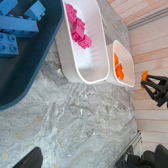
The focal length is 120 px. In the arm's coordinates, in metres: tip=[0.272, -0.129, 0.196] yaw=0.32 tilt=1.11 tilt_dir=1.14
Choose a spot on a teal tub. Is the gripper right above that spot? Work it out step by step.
Teal tub: at (11, 87)
Spot straight below the gripper: (9, 135)
Gap right in the picture ~ -0.016 m
Gap up in the picture ~ 0.073 m
Picture right, in the arm's axes = (cos(yaw), sin(yaw)) = (cos(0.32), sin(0.32)) = (0.949, 0.315)
Picture up, in the arm's axes = (-sin(yaw), cos(yaw)) = (-0.315, 0.949)
Move = gap right * picture right + gap up * picture up = -0.016 * (0.949, 0.315) + 0.073 * (-0.315, 0.949) = (-0.038, 0.064) m
Target = tip + move = (0.272, -0.129) + (-0.038, 0.064) = (0.234, -0.065) m
Distance to move = sqrt((-0.038)**2 + 0.064**2) = 0.074 m
Lined up (within 0.02 m)? 0.074 >= 0.02, so no
